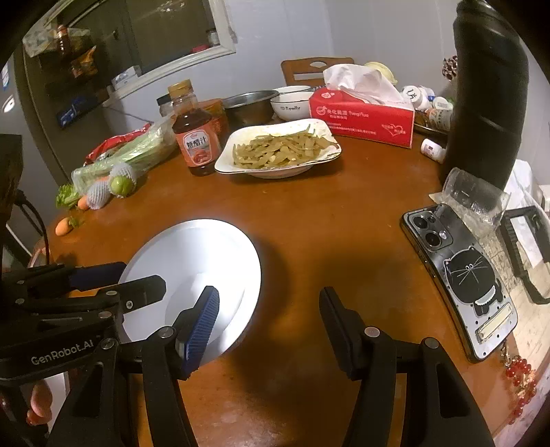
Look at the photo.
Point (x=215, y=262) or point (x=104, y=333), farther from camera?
point (x=215, y=262)
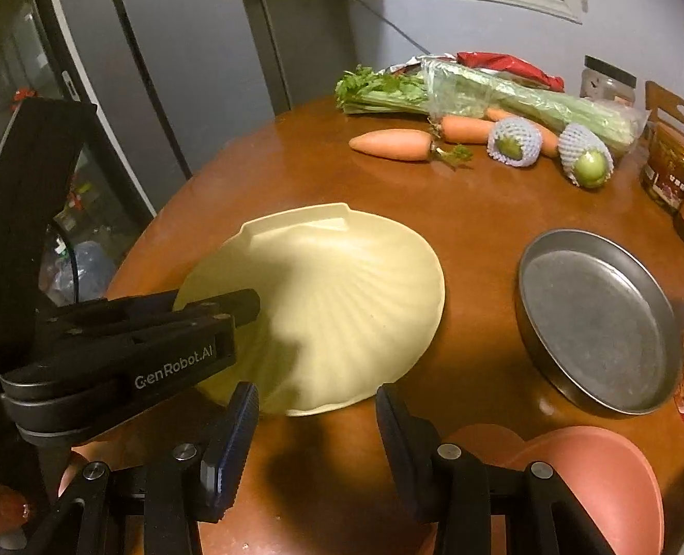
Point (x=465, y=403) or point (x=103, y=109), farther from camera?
point (x=103, y=109)
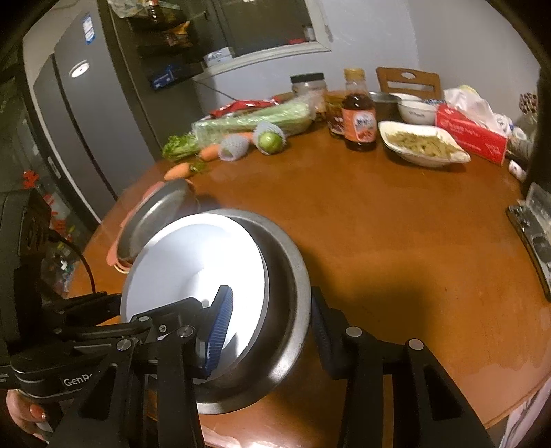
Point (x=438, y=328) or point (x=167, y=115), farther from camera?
point (x=167, y=115)
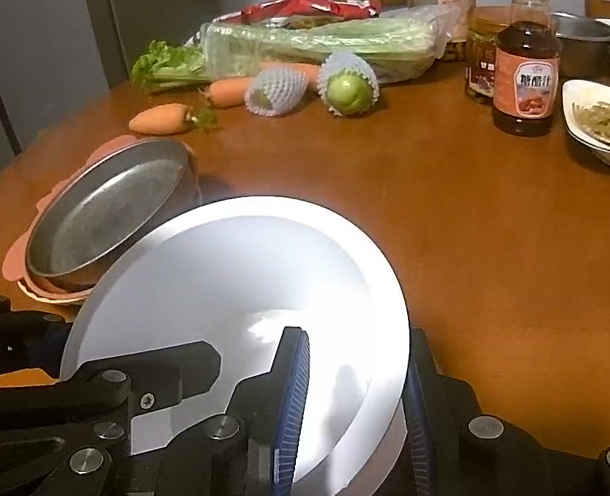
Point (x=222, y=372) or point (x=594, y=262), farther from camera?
point (x=594, y=262)
